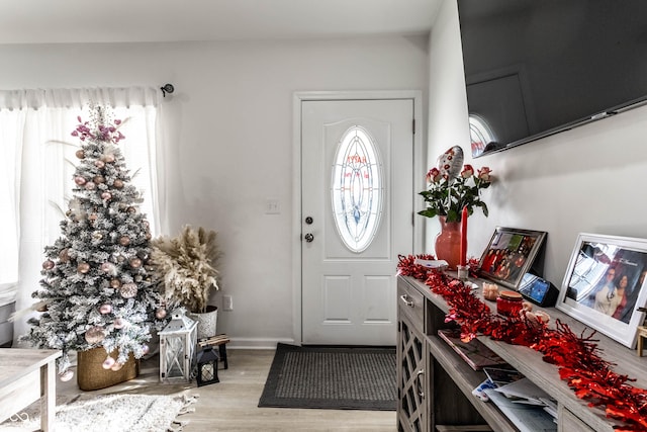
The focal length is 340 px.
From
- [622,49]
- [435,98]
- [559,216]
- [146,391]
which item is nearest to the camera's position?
[622,49]

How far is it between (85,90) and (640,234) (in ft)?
11.6

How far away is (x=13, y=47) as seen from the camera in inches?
112

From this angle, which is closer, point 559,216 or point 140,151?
point 559,216

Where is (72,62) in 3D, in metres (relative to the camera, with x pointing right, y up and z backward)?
(-2.14, 1.31, -2.87)

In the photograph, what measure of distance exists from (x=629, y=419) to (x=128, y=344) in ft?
8.25

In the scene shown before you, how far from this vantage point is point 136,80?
287 centimetres

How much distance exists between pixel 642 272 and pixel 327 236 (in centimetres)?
222

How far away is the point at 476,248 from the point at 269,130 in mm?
1905

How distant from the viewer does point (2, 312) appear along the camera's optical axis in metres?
2.65

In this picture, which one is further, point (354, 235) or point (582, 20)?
point (354, 235)

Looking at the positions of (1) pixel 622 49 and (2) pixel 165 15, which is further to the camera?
(2) pixel 165 15

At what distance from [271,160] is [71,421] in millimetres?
2139

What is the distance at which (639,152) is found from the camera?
838mm

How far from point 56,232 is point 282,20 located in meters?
2.49

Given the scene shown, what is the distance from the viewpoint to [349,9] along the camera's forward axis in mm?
2416

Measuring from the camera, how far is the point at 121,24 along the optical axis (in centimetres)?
257

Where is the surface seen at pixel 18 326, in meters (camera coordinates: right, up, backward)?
(-2.47, -0.89, -2.73)

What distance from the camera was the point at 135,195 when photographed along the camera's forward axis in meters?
2.38

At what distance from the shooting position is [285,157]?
2.88 m

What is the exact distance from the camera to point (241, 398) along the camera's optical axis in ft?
6.89

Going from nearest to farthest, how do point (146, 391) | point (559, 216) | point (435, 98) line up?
point (559, 216)
point (146, 391)
point (435, 98)

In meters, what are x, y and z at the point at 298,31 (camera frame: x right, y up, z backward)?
(-0.20, 1.48, -2.71)
